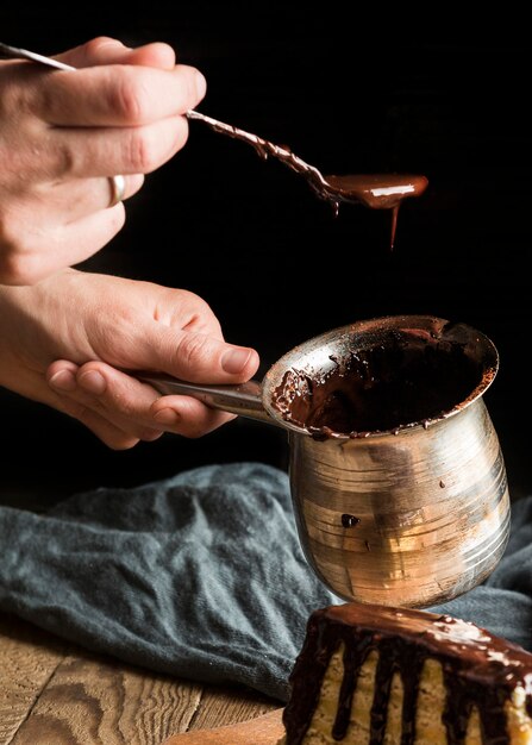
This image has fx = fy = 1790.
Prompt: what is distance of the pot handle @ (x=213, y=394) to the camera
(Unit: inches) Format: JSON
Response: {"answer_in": 27}

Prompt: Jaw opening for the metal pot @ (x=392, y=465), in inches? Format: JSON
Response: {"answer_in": 3}

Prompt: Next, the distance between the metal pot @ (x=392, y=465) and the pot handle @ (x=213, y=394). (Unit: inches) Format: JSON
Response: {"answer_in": 4}

